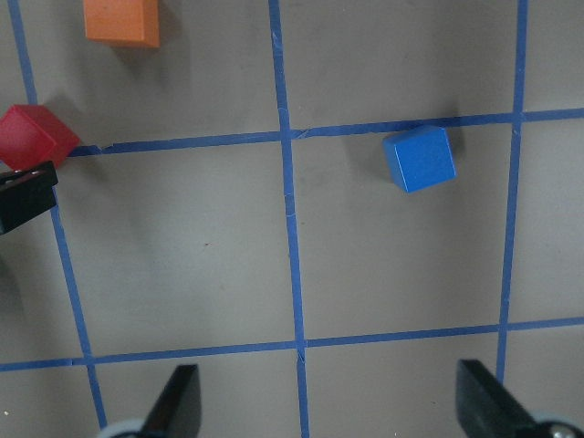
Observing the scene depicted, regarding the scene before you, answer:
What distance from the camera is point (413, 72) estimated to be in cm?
41.9

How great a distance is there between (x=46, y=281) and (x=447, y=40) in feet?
1.601

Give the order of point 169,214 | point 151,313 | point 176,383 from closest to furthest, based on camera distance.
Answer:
point 176,383, point 169,214, point 151,313

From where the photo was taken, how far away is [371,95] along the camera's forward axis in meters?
0.423

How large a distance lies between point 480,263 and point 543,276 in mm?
76

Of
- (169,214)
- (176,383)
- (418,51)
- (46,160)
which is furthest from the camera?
(169,214)

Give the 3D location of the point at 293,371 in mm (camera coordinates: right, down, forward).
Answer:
(-1, 181, 502)

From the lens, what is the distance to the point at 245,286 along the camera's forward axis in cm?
47.2

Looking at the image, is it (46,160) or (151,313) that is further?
(151,313)

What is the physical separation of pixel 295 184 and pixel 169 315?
206 mm

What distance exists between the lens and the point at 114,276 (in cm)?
46.6

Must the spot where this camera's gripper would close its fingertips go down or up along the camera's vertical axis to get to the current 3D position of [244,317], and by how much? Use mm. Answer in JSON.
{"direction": "down", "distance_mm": 54}

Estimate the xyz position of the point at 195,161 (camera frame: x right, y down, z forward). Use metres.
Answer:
(-0.101, -0.059, 0.435)

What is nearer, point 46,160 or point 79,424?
point 46,160

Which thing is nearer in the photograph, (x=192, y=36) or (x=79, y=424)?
(x=192, y=36)

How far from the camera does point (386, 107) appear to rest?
0.426 metres

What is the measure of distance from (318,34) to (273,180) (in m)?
0.149

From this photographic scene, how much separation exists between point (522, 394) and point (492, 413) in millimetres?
488

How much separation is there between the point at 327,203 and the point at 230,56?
17.6 cm

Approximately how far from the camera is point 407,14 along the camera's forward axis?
40.5 cm

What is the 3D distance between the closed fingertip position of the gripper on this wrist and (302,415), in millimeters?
402

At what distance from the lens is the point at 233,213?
1.479 ft

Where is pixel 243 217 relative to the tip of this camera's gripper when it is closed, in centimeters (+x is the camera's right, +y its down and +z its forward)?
(-6.6, -5.9, 29.2)

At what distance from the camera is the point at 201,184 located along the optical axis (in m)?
0.442

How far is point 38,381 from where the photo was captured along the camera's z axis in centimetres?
49.7

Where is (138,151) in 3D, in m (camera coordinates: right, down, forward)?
(-0.158, -0.068, 0.431)

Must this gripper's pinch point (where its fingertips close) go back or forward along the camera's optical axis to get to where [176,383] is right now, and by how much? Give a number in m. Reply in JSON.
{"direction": "back", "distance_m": 0.029}
